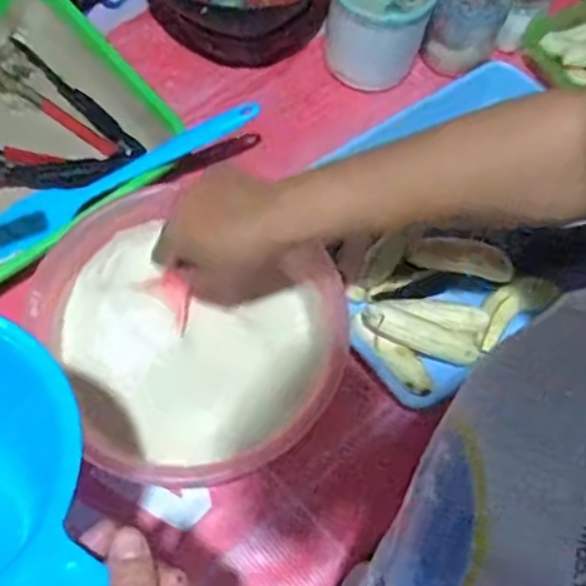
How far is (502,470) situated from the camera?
248 mm

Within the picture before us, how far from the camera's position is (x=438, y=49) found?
0.711 meters

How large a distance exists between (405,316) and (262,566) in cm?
22.0

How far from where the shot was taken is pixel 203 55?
721 mm

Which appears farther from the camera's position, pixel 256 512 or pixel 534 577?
pixel 256 512

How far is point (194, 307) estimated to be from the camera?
1.902 ft

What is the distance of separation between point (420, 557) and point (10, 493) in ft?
0.572

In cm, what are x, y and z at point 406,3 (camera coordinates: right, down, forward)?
(10.0, -25.9, 63.6)

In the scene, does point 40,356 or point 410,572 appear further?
point 40,356

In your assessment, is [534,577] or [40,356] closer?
[534,577]

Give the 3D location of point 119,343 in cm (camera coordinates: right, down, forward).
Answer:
(-14.0, 4.1, 55.6)

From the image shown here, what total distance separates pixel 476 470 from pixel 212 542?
320 mm

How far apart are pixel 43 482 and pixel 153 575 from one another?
0.068 m

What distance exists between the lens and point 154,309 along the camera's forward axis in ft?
1.868

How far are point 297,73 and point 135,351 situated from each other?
33.5 cm

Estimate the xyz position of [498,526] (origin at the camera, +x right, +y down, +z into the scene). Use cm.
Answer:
(6.8, 7.8, 23.6)

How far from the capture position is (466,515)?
0.818 feet

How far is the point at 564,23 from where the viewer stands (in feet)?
2.411

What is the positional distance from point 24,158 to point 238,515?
0.373 meters

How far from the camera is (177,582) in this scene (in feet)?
0.915

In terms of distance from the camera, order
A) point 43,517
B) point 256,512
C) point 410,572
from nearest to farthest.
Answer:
point 410,572 → point 43,517 → point 256,512

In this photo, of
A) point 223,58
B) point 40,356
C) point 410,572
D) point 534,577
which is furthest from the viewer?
point 223,58

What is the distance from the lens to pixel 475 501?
0.819ft
